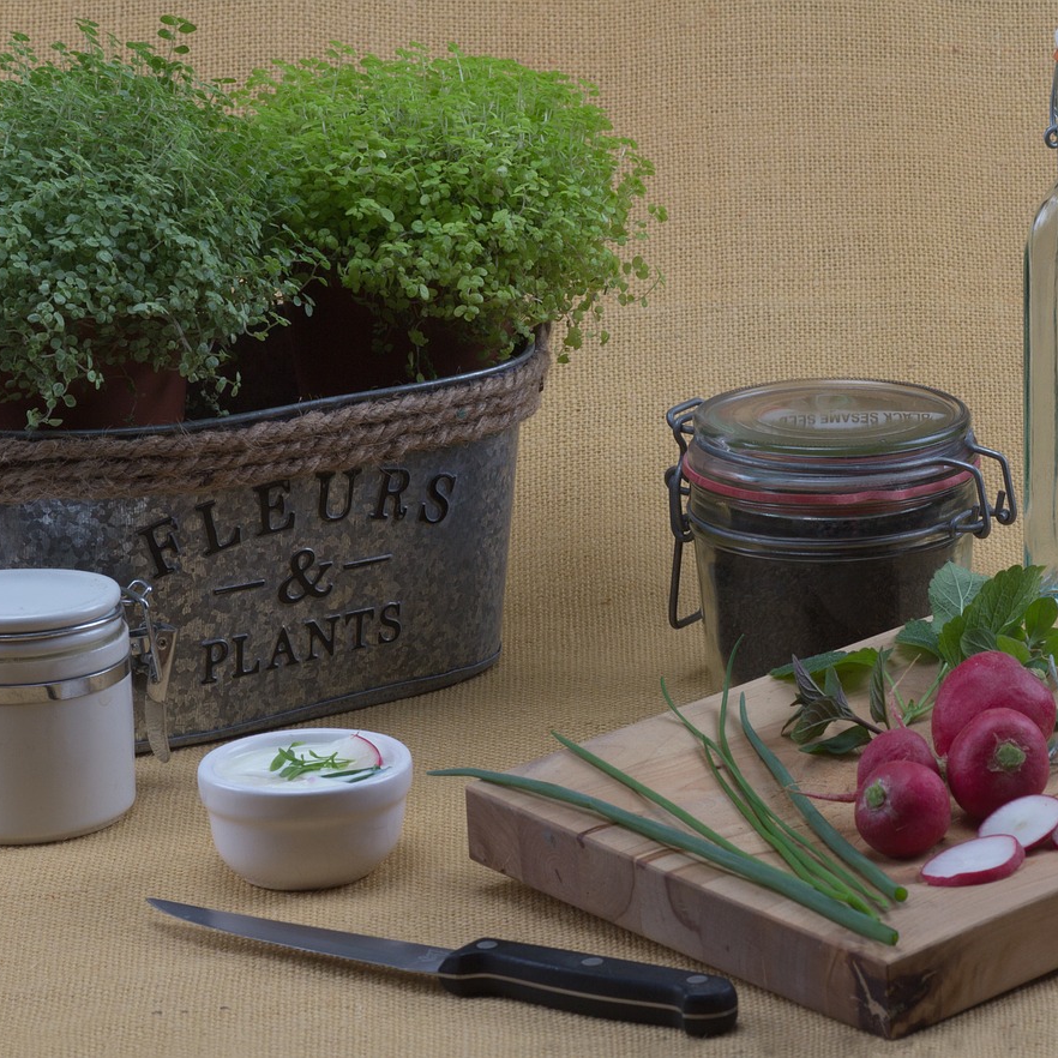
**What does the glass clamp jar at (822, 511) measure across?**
about 112 mm

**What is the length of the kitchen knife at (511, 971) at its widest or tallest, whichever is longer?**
about 199 mm

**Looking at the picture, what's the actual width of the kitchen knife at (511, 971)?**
about 17 mm

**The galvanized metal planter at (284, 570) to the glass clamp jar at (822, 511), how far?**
about 222 mm

